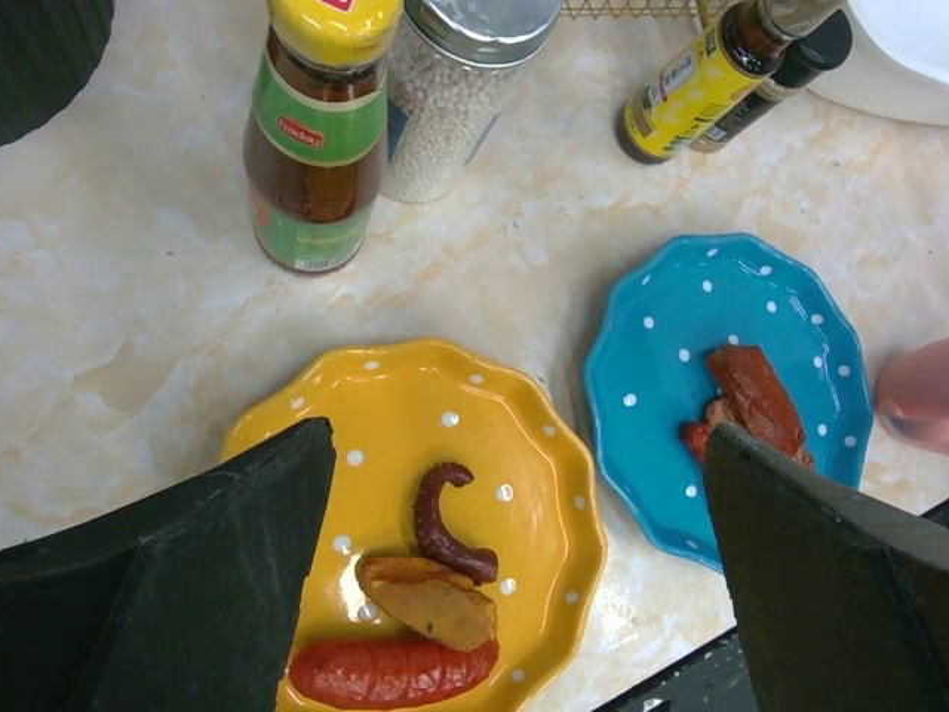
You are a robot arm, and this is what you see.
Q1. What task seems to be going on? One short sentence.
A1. A gripper seems to be picking up or moving food items on plates.

Q2. State the distance between the gripper fingertips and the yellow plate seen at (362, 384).
A2. My estimate: 182 mm.

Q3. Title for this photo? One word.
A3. Food

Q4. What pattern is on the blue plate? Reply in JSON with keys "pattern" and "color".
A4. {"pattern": "polka dots", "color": "white"}

